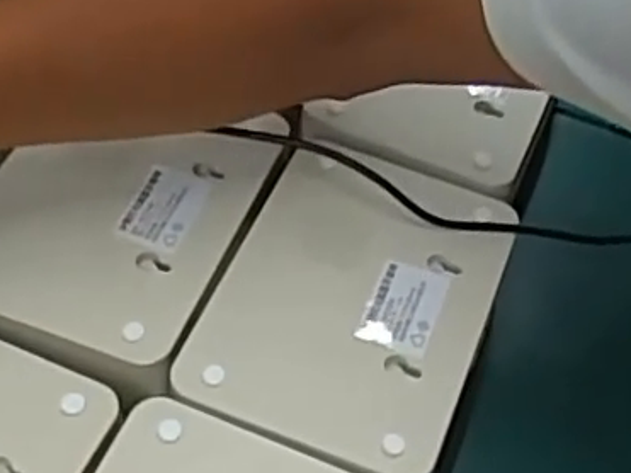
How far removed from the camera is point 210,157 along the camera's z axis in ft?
1.414

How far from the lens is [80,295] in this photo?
15.42 inches

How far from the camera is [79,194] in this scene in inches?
16.71

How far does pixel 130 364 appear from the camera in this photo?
377 mm

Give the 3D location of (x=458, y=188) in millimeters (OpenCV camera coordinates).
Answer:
(62, -21, 434)

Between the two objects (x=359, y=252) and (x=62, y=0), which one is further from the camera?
(x=359, y=252)

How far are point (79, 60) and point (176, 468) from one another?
146 millimetres

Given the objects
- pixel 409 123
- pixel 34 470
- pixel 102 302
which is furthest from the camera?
pixel 409 123

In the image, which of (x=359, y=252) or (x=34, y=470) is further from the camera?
(x=359, y=252)

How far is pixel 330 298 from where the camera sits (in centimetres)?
40.3

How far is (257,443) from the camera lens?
360 millimetres

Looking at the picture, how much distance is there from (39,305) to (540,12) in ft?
0.692

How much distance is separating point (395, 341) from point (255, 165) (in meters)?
0.099

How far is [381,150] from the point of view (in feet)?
1.459

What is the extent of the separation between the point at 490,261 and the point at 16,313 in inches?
7.45

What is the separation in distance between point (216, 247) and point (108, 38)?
95mm

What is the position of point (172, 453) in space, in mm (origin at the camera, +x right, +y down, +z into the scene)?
(-50, 75, 353)

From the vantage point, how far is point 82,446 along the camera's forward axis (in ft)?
1.161

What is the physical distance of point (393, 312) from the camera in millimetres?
395

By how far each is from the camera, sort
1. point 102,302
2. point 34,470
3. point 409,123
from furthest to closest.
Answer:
point 409,123 → point 102,302 → point 34,470

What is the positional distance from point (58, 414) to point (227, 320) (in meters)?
0.069

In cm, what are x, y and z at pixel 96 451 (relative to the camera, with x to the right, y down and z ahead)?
(-7.6, 7.4, 35.3)

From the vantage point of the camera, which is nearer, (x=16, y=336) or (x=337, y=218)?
(x=16, y=336)
